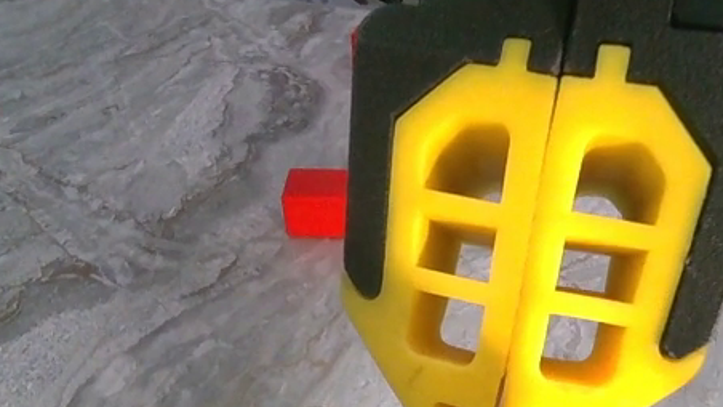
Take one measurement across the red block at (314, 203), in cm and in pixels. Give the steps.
Real size ≈ 4.0 cm
Opposite edges: (314, 169), (314, 237)
Size in pixels = 237 - 169 = 68 px
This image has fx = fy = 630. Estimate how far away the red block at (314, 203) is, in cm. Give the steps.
Distance = focal length × real size / size in pixels = 630 × 4.0 / 68 = 37.1 cm
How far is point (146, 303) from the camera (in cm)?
32.9
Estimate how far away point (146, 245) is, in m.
0.36
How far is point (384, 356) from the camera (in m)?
0.09
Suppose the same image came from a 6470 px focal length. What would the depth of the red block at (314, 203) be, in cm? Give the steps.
Distance = focal length × real size / size in pixels = 6470 × 4.0 / 68 = 380.6 cm
